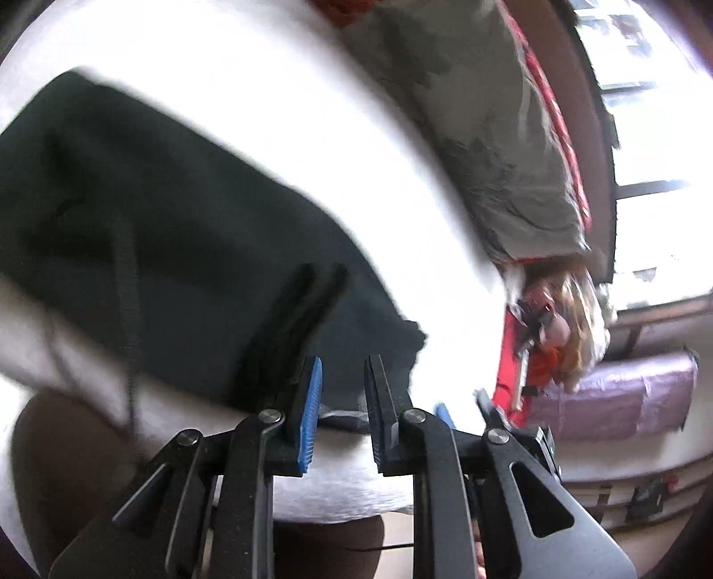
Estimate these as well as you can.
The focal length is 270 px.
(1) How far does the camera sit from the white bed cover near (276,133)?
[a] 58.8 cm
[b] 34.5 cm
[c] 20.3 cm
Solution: c
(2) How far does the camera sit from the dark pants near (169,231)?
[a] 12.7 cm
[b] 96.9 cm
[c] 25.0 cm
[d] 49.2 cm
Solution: a
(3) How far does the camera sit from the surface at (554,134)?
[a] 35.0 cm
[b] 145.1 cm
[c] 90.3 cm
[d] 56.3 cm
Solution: a
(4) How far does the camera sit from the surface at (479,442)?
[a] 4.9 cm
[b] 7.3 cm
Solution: b
